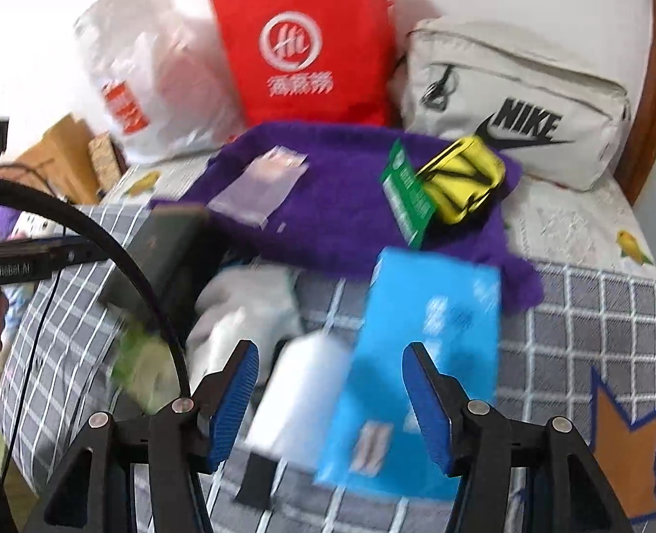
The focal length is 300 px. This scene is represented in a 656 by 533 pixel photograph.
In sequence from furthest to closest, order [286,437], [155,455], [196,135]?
[196,135], [286,437], [155,455]

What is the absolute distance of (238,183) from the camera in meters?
0.358

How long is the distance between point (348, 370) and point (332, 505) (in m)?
0.097

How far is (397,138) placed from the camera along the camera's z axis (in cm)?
35.4

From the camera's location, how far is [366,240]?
286 millimetres

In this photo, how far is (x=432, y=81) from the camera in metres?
0.310

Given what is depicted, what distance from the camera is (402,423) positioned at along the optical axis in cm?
13.6

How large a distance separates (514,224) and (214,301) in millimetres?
313

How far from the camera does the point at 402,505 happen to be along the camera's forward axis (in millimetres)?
147

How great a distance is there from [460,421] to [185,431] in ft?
0.241

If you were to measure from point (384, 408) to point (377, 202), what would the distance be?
0.741 ft

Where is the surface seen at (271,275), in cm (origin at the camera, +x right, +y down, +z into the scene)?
(-4.8, 0.7, 25.4)

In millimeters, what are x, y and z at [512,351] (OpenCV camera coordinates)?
(146, 67, 200)

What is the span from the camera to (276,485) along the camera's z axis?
16.5 cm

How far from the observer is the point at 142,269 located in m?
0.224

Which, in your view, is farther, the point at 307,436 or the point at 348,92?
the point at 348,92

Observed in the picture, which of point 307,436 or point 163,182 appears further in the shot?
point 163,182
